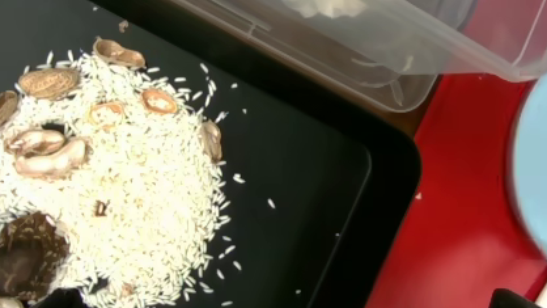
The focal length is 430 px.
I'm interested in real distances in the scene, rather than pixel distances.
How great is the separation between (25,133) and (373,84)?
195mm

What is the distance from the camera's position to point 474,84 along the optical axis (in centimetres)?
28.6

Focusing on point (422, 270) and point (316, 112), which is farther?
point (422, 270)

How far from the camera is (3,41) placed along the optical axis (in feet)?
0.70

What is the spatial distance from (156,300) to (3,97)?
0.434ft

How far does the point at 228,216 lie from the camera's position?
0.25m

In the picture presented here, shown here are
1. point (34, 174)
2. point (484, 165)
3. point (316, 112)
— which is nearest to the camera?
point (34, 174)

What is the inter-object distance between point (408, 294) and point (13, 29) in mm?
280

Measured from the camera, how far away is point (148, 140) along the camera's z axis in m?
0.23

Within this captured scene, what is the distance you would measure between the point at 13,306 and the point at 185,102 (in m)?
0.14

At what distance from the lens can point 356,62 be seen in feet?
0.85

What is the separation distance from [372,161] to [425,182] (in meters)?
0.04

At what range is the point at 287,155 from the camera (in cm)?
25.5

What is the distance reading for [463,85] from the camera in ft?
0.93

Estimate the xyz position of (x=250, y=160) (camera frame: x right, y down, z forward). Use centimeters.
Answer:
(-1.3, 0.4, 24.9)

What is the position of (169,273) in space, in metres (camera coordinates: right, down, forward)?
(-0.059, 0.067, 0.241)

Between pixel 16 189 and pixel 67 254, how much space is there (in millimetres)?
42

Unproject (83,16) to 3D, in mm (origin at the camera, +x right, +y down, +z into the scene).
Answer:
(-97, -70, 222)

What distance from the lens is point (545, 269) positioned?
31.3cm

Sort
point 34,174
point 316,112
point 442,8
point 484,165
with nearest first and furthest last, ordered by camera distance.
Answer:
point 34,174
point 316,112
point 442,8
point 484,165

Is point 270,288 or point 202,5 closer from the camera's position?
point 202,5

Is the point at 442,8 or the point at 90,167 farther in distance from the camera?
the point at 442,8

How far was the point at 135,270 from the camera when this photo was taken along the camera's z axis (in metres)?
0.23
